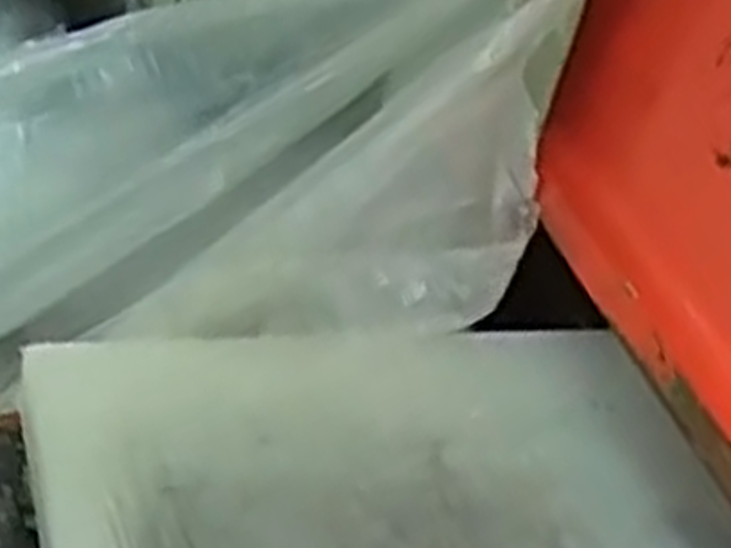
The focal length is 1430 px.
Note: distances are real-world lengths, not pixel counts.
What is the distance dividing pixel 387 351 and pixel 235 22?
0.20 metres

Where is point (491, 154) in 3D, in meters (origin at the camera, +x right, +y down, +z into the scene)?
(0.057, -0.054, 0.662)

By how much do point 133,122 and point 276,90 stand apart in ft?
0.49

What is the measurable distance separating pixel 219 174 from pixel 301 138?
4.7cm

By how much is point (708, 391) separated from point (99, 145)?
39.5cm

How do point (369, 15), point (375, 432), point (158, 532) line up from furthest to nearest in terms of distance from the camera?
1. point (369, 15)
2. point (375, 432)
3. point (158, 532)

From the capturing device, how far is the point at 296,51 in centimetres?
71.8

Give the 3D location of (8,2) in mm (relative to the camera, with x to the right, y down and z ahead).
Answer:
(-384, -293, 1508)

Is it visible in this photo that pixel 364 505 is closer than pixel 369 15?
Yes

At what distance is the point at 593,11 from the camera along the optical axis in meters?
0.69

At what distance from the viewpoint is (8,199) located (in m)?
0.86

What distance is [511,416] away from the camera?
2.215 feet

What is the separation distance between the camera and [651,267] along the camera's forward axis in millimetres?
669

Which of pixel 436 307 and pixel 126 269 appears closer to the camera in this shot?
pixel 436 307

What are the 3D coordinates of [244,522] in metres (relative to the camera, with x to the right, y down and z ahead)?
(-0.049, 0.101, 0.583)

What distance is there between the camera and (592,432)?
2.233ft

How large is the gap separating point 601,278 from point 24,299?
30.3 cm

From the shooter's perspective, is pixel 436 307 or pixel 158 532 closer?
pixel 158 532

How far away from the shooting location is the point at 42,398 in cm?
63.0

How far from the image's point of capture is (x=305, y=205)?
0.70 m

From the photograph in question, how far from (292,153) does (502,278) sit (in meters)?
0.12

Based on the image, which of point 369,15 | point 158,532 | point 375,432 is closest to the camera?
point 158,532

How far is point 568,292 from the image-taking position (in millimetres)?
737
